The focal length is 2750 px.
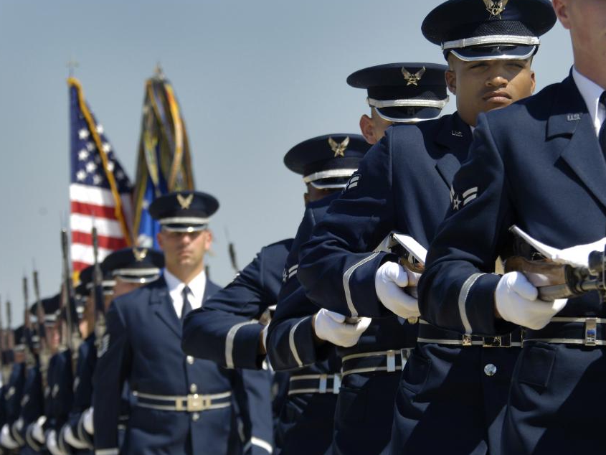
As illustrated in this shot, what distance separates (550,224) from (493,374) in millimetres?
1133

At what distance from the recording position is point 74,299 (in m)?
26.5

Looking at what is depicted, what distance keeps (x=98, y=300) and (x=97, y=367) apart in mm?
7078

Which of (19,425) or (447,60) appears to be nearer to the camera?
(447,60)

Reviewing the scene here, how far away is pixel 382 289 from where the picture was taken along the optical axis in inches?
319

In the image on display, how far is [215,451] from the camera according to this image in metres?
16.0

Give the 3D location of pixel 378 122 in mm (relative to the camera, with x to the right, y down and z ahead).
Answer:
(305, -426, 11141)

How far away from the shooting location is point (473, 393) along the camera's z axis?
8.05m

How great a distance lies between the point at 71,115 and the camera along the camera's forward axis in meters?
41.3

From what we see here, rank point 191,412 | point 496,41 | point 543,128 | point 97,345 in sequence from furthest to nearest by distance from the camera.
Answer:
point 97,345, point 191,412, point 496,41, point 543,128

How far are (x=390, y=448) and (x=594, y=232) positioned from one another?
179 cm

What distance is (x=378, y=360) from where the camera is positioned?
980cm

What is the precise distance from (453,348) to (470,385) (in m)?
0.18

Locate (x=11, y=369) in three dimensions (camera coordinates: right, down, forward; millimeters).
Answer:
(-3785, 1837, 35633)

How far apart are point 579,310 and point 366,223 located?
222 cm

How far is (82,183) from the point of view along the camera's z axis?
40354 millimetres

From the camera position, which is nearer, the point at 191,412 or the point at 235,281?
the point at 235,281

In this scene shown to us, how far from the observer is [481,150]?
23.9ft

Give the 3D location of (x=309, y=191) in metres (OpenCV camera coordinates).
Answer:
(0.03, -0.17, 12.88)

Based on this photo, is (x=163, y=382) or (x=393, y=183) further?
(x=163, y=382)

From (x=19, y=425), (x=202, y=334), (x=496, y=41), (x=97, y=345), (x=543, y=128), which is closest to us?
(x=543, y=128)

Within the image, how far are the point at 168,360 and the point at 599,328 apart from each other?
31.6 feet

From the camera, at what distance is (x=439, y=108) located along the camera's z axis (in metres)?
11.2
